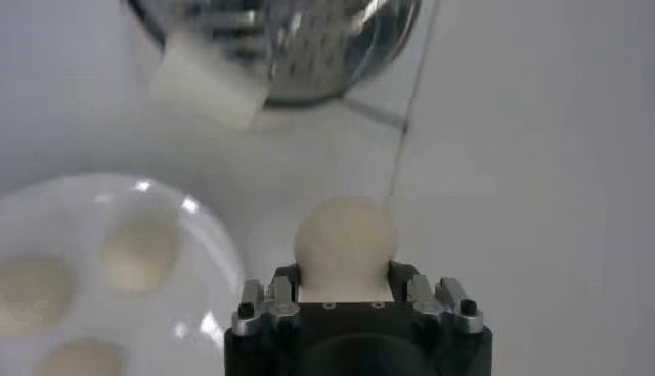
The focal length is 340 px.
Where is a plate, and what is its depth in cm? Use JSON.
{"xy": [167, 324], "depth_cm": 42.0}
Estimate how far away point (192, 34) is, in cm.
26.6
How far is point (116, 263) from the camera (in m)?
0.394
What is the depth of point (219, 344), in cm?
44.8
